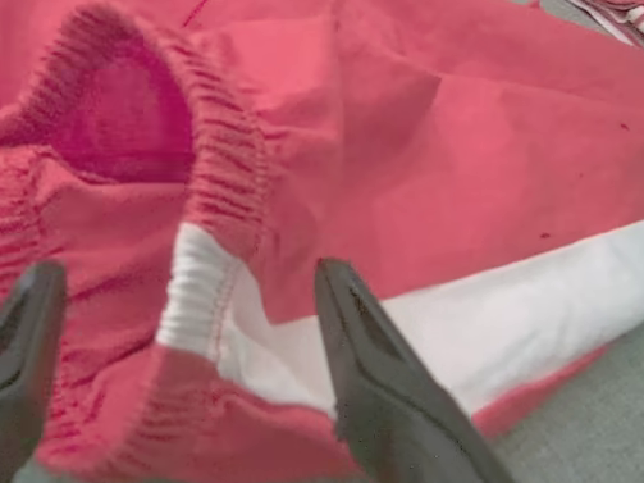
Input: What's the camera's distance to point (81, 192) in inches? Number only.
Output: 4.7
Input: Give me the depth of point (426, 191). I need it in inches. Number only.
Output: 7.7
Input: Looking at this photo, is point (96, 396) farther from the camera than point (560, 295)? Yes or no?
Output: No
